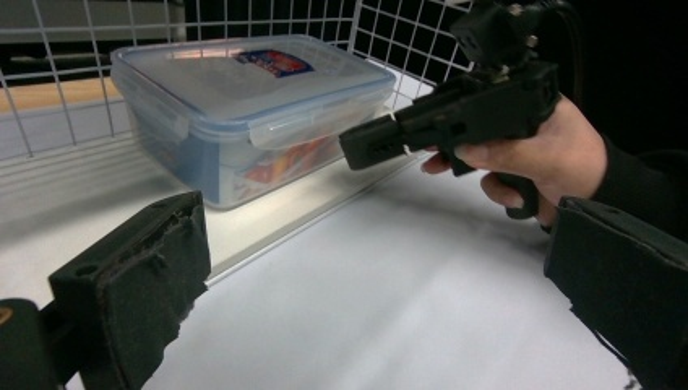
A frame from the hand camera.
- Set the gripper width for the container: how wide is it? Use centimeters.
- 18.5 cm
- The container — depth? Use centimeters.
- 21.9 cm
